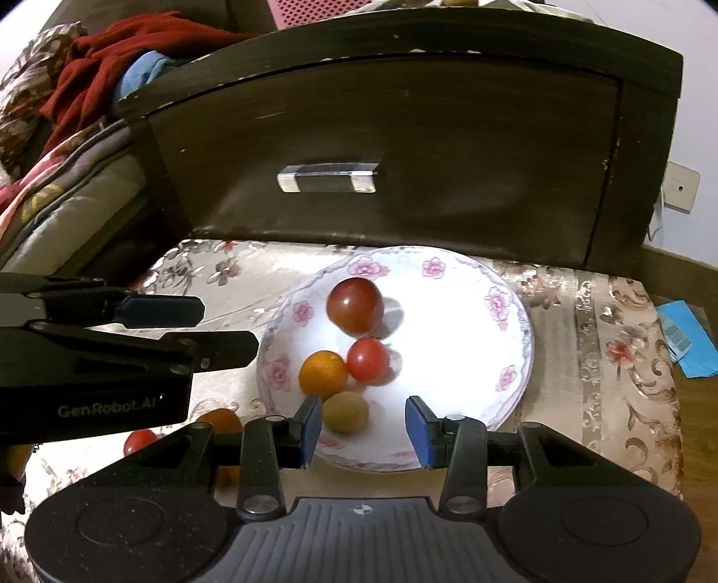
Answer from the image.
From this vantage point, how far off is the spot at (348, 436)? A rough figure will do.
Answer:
about 0.19 metres
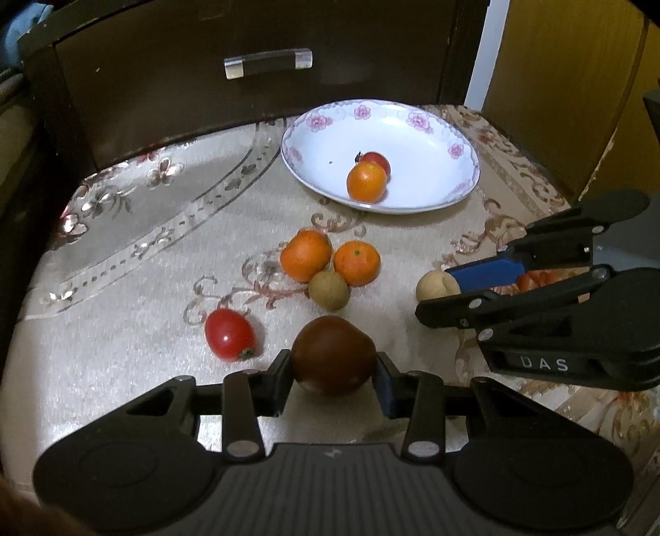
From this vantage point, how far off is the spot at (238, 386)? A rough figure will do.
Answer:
about 0.09 metres
